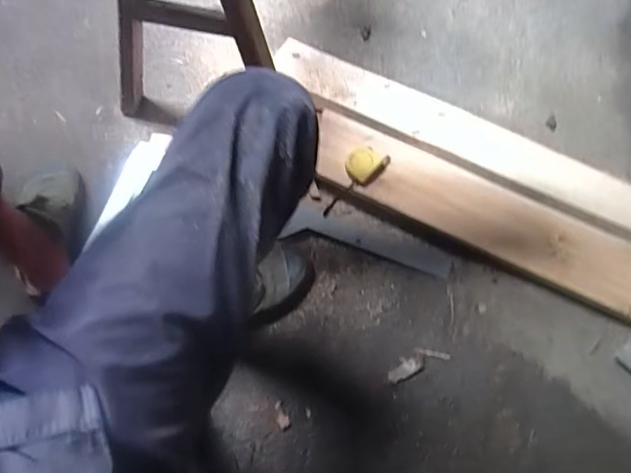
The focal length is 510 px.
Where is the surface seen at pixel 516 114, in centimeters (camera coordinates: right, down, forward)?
(39.5, -24.0, 99.4)

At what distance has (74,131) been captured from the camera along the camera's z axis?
0.966 meters

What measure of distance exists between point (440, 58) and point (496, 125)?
19.5 cm

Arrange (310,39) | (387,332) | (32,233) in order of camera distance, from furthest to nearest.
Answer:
1. (310,39)
2. (387,332)
3. (32,233)

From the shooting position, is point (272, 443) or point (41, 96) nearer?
point (272, 443)

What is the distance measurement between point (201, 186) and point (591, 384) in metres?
0.752

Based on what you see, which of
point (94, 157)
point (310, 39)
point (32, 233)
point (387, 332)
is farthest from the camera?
point (310, 39)

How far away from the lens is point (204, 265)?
1.204 feet

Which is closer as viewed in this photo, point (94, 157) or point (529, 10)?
point (94, 157)

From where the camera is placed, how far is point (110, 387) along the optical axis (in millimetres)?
336

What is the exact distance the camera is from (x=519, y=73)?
40.65 inches

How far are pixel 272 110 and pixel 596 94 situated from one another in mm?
866

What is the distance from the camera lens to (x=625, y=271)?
0.845m

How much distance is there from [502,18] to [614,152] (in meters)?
0.371

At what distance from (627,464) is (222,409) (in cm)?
63.4

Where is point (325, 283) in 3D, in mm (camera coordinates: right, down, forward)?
(17, 80, 868)

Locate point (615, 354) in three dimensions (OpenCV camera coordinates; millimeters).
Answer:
(495, 195, 835)

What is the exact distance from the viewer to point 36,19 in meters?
1.081

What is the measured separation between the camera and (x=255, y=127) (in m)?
0.403

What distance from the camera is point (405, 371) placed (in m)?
0.817

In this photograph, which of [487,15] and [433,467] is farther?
[487,15]

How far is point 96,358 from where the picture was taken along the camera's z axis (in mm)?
340

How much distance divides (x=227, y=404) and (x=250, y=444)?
0.223 ft
